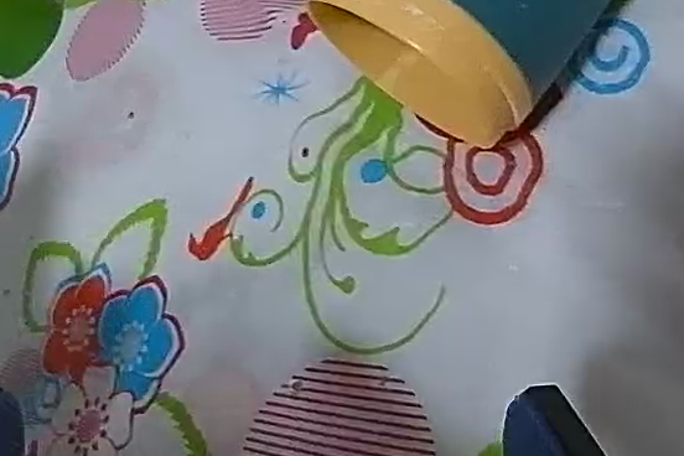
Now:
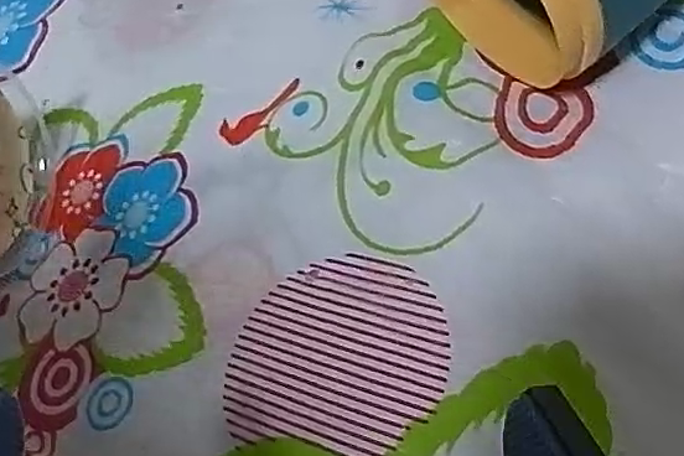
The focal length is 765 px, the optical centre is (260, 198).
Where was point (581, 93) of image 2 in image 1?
[528, 140]
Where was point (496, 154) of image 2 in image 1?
[450, 228]
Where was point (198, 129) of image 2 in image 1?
[169, 248]
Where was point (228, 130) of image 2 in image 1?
[196, 245]
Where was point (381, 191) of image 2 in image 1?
[346, 288]
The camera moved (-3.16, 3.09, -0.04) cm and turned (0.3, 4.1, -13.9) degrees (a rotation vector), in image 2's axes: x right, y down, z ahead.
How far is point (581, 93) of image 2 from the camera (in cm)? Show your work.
Match in image 1: (528, 140)
Lens distortion: too large to triangulate
Estimated depth ≈ 20.0 cm
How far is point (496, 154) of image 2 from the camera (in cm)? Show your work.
Match in image 1: (450, 228)
Lens distortion: too large to triangulate
Estimated depth ≈ 20.1 cm
